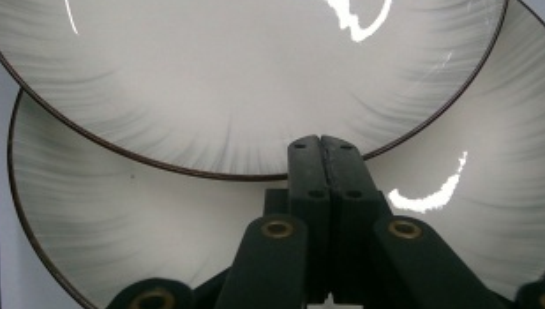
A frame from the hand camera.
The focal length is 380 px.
(1) quick q: the spot at pixel (157, 7) farther from cam than the spot at pixel (373, 235)?
[A] Yes [B] No
Solution: [A] Yes
(2) Say how much deeper the spot at pixel (99, 29) sits than the spot at pixel (309, 216).
[A] 7 inches [B] 3 inches
Solution: [B] 3 inches
(3) Looking at this photo, what's the depth of the spot at pixel (246, 46)?
[A] 4 inches [B] 6 inches
Solution: [B] 6 inches
